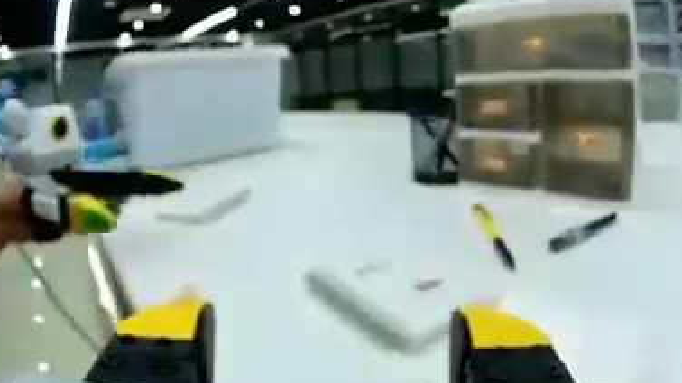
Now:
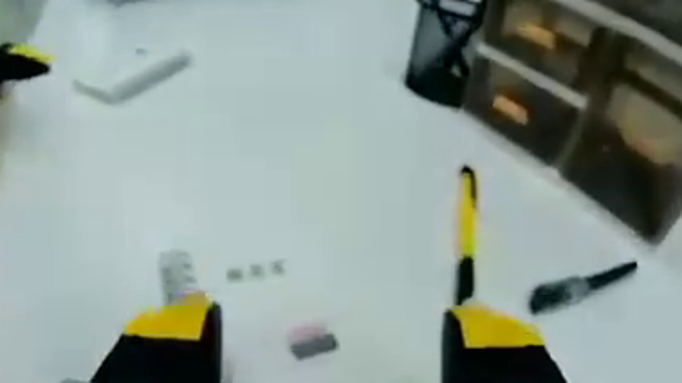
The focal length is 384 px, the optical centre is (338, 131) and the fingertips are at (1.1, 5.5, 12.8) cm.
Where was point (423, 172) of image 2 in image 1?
[446, 219]
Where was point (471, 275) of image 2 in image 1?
[504, 246]
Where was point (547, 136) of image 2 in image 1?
[524, 170]
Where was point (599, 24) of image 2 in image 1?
[532, 82]
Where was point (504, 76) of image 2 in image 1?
[483, 143]
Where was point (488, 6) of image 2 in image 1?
[457, 104]
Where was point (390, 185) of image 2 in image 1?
[430, 225]
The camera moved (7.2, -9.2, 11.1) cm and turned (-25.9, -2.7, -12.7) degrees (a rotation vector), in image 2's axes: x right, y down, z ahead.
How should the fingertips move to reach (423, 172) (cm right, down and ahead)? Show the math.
Same point in image 1: (446, 219)
Lens distortion: small
With the camera's turn undone = (446, 219) rotated by (25.9, 2.7, 12.7) degrees = (462, 68)
Disparity in y = 68 − 172 = -104 px
Pixels from centre = 68 − 131 = -63 px
Depth = (focal length × move down − pixels from centre × move ahead) / disparity = (384 × (-9.2) − (-63) × 11.1) / (-104) = (-3532.8 − (-699.3)) / (-104) = -2833.5 / (-104) = 27.2 cm
Right of the camera = (x − centre x) × depth / focal length = (423 − 338) × 27.2 / 384 = 6.0 cm
Down from the camera = (y − centre y) × depth / focal length = (172 − 131) × 27.2 / 384 = 2.9 cm
Offset = (right, down, depth) − fingertips = (6.0, 2.9, 27.2) − (1.1, 5.5, 12.8) = (4.9, -2.6, 14.4) cm
Between the fingers? no
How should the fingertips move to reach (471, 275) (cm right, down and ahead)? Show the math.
Same point in image 1: (504, 246)
Lens distortion: large, but it mostly cancels out here
With the camera's turn undone = (504, 246) rotated by (25.9, 2.7, 12.7) degrees = (507, 105)
Disparity in y = 105 − 275 = -170 px
Pixels from centre = 105 − 131 = -26 px
Depth = (focal length × move down − pixels from centre × move ahead) / disparity = (384 × (-9.2) − (-26) × 11.1) / (-170) = (-3532.8 − (-288.6)) / (-170) = -3244.2 / (-170) = 19.1 cm
Right of the camera ≈ 7.3 cm
Down from the camera ≈ 7.9 cm
Offset = (right, down, depth) − fingertips = (7.3, 7.9, 19.1) − (1.1, 5.5, 12.8) = (6.2, 2.4, 6.3) cm
Between the fingers? no
